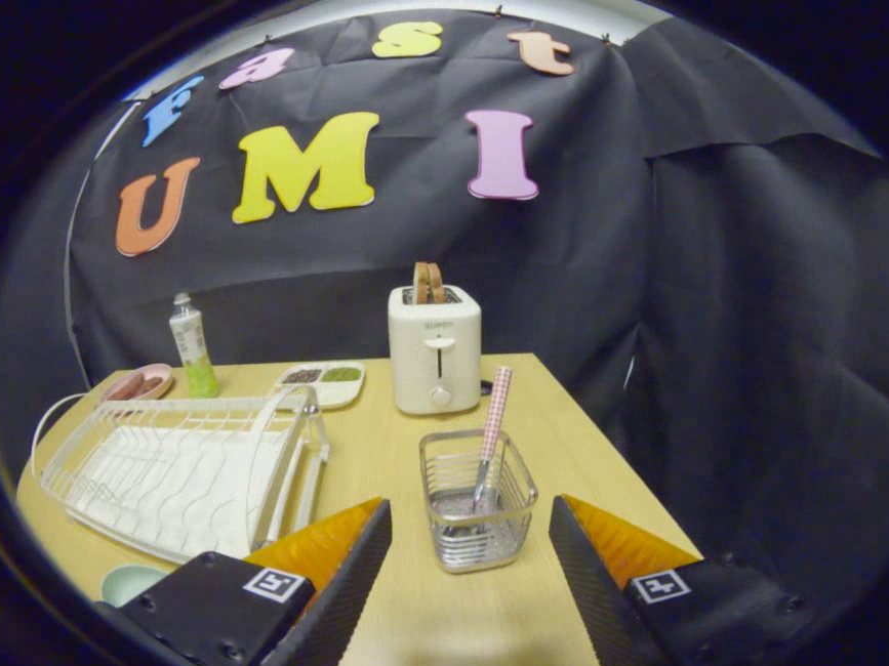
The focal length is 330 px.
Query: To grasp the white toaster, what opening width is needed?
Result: Edge to edge, the white toaster spans 4.7 inches.
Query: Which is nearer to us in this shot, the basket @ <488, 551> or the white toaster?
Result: Looking at the basket @ <488, 551> and the white toaster, what sits nearer the lens is the basket.
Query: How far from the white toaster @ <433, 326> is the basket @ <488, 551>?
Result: From the basket @ <488, 551> to the white toaster @ <433, 326> it is 11.8 inches.
